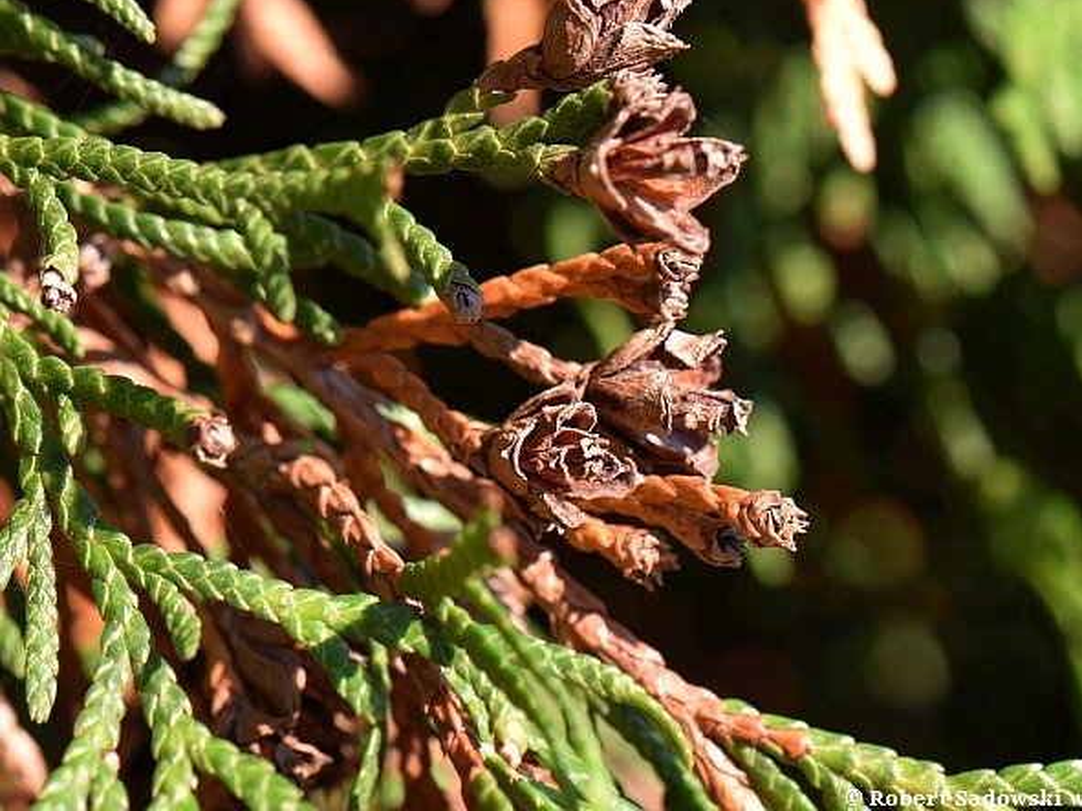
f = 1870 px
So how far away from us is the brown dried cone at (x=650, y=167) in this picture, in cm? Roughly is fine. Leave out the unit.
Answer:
10
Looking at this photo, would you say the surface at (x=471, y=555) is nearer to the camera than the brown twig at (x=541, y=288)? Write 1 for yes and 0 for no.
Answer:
1
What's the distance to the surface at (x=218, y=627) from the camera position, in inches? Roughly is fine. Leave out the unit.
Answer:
5
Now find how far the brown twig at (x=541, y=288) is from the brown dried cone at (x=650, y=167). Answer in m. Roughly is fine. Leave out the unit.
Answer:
0.02
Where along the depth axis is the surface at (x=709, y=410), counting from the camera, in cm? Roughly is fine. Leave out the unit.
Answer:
11
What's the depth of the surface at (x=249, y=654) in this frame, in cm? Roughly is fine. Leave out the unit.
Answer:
12
